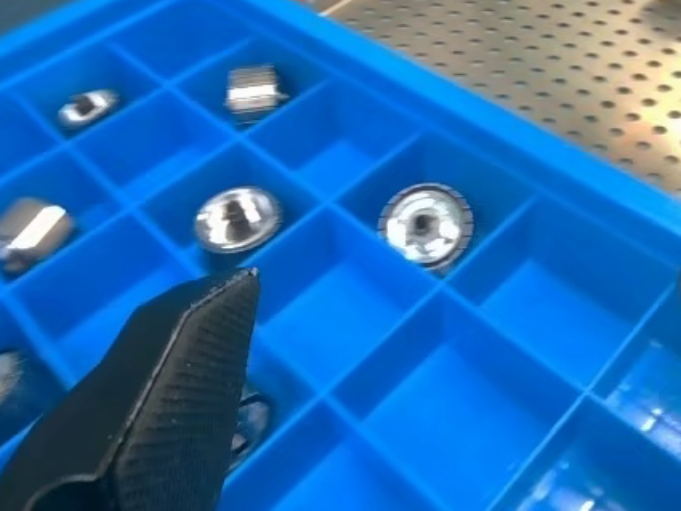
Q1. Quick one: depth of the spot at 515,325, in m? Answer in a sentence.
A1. From where the picture was taken, the spot at 515,325 is about 0.229 m away.

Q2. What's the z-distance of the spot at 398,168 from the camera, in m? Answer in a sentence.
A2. From the lens, the spot at 398,168 is about 0.262 m away.

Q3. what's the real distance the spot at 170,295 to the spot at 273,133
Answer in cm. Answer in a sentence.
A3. A straight line from the spot at 170,295 to the spot at 273,133 would be 21.2 cm long.

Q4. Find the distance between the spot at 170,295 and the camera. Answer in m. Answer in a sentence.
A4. The range from the camera to the spot at 170,295 is 0.087 m.

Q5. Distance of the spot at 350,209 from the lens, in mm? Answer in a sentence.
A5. Seen from the camera, the spot at 350,209 lies at a depth of 255 mm.

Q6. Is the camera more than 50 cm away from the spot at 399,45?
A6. No.

